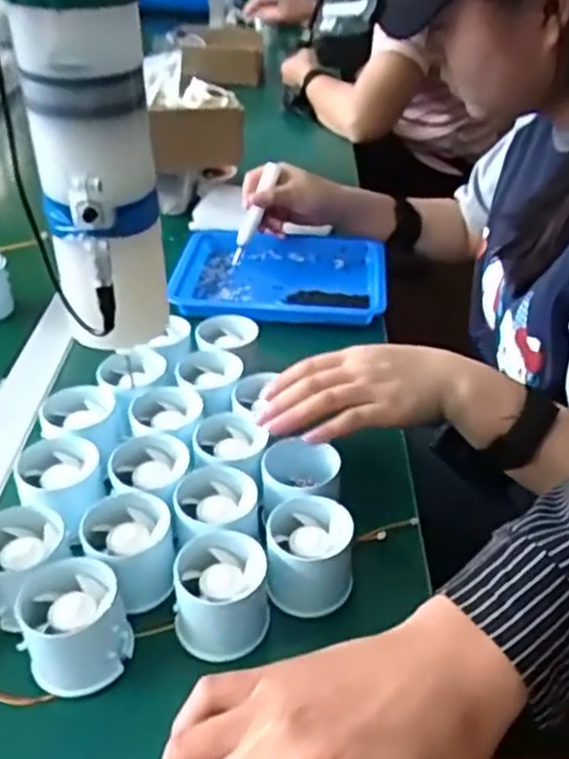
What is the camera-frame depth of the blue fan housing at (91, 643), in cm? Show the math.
Edges: (73, 557), (73, 698)
Physical size parallel to the image plane ≈ 7.8 cm
Size in pixels = 698 − 557 = 141 px
Focal length ≈ 710 px
Depth = focal length × physical size ÷ size in pixels = 710 × 7.8 ÷ 141 = 39.3 cm
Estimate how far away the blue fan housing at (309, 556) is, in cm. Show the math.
Edges: (308, 495), (308, 618)
Physical size parallel to the image plane ≈ 7.5 cm
Size in pixels = 618 − 495 = 123 px
Depth = focal length × physical size ÷ size in pixels = 710 × 7.5 ÷ 123 = 43.3 cm
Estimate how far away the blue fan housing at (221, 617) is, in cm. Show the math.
Edges: (221, 529), (221, 663)
Physical size parallel to the image plane ≈ 7.6 cm
Size in pixels = 663 − 529 = 134 px
Depth = focal length × physical size ÷ size in pixels = 710 × 7.6 ÷ 134 = 40.3 cm
